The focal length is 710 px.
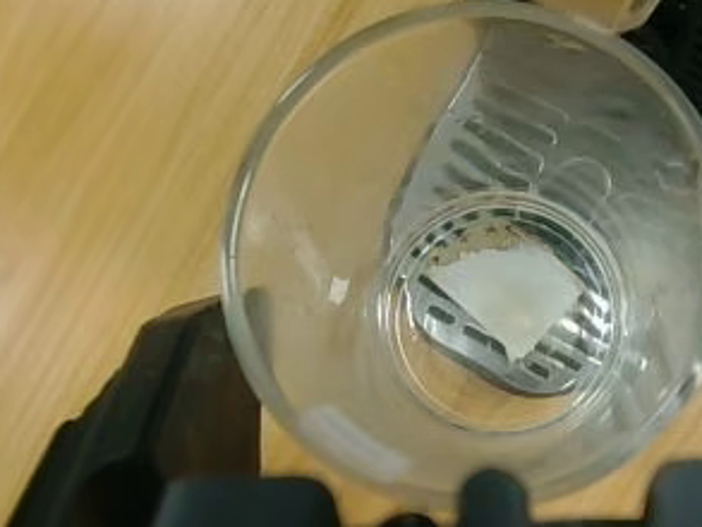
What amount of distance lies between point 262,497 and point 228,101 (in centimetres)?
20.2

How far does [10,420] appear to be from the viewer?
24.4 cm

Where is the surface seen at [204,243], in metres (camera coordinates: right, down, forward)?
(-0.045, -0.006, 0.239)

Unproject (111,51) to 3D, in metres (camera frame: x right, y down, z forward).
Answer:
(-0.077, -0.069, 0.260)

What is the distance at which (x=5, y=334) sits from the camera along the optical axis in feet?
0.821

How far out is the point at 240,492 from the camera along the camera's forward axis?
2.32 inches

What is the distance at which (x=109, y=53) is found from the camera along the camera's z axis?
26.0 centimetres

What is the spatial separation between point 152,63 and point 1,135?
56 millimetres

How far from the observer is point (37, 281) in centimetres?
25.1

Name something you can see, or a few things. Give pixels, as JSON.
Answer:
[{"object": "clear glass tumbler", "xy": [477, 283]}]

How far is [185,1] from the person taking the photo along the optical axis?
256mm

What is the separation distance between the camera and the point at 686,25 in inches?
4.64

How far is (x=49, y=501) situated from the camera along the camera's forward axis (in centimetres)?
7.9
